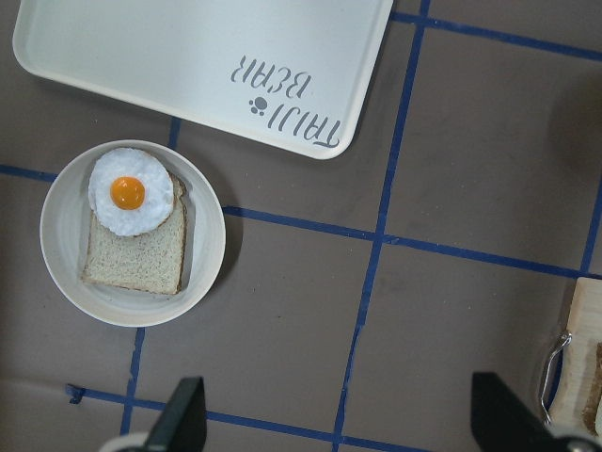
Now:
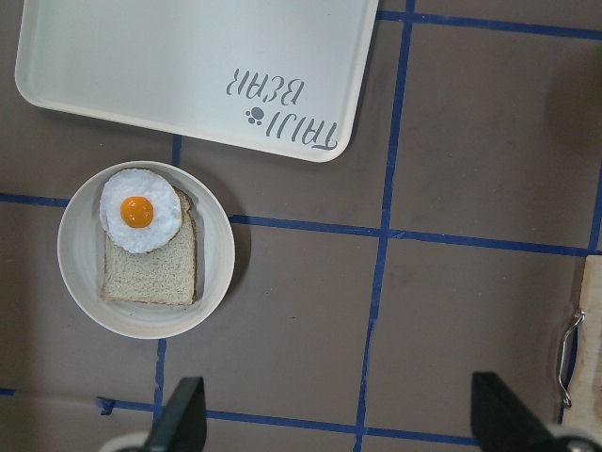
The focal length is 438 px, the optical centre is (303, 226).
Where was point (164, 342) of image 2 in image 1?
[142, 331]
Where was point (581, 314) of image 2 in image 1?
[568, 335]
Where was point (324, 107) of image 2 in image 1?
[328, 104]
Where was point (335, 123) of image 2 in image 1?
[338, 121]
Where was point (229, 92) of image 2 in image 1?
[233, 79]
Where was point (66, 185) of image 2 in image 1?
[55, 160]
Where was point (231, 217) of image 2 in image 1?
[225, 207]
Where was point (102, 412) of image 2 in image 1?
[71, 401]
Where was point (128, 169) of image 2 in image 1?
[122, 147]
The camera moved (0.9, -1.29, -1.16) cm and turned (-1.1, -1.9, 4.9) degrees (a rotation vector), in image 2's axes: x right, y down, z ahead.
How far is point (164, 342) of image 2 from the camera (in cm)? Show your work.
In image 1: (142, 331)
Lens distortion: small
With the camera's turn undone = (142, 331) rotated by (1.1, 1.9, -4.9) degrees = (168, 334)
Parallax in y = 334 − 342 = -8 px, too small to triangulate
Estimated depth ≈ 51.8 cm
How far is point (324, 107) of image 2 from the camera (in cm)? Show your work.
In image 1: (328, 104)
Lens distortion: small
With the camera's turn undone = (328, 104) rotated by (1.1, 1.9, -4.9) degrees = (332, 92)
Parallax in y = 92 − 107 = -15 px
Pixels from centre = 92 − 226 = -134 px
Depth = (focal length × move down − pixels from centre × move ahead) / parallax = (438 × (-1.29) − (-134) × (-1.16)) / (-15) = (-565.02 − 155.44) / (-15) = -720.46 / (-15) = 48.0 cm
